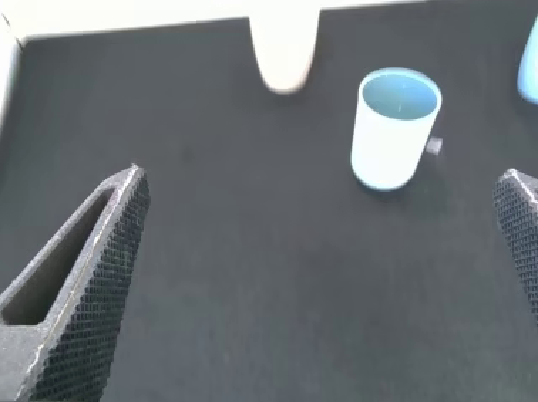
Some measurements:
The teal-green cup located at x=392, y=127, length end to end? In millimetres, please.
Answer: Taking its longest dimension, the teal-green cup located at x=392, y=127 measures about 115 mm.
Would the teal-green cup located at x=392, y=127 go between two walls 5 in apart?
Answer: Yep
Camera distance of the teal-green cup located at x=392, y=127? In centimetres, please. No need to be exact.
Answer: From the lens, the teal-green cup located at x=392, y=127 is about 39 cm away.
